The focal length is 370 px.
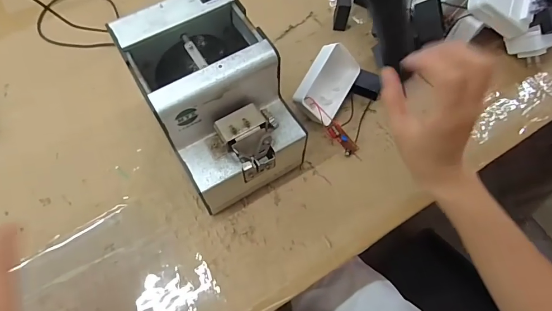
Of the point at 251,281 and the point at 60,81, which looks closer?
the point at 251,281

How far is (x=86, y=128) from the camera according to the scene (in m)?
0.467

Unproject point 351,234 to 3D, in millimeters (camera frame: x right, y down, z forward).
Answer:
(83, 87, 405)

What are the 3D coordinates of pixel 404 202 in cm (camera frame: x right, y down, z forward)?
(13.9, 5.1, 39.8)

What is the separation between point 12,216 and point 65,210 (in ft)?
0.187

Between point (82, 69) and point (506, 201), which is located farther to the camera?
point (506, 201)

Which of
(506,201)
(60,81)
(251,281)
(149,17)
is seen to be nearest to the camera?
(149,17)

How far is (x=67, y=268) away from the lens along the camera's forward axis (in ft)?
1.287

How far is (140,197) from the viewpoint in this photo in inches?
16.88

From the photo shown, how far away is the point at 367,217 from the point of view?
0.406 metres

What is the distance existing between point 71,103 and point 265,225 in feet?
0.997

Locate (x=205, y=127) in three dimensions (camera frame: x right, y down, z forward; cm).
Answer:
(-6.9, -2.8, 36.5)

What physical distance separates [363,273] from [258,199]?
0.780 feet

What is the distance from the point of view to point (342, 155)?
449mm

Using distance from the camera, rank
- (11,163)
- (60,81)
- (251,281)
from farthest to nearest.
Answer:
(60,81) → (11,163) → (251,281)

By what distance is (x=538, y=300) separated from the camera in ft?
1.166

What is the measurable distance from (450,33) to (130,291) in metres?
0.508

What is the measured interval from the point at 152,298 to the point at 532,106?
20.33 inches

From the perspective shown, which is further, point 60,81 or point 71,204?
point 60,81

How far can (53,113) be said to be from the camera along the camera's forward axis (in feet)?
1.563

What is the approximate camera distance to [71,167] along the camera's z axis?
44.3 cm

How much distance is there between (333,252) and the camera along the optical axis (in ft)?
1.323

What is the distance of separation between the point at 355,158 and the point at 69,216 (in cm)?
33.9
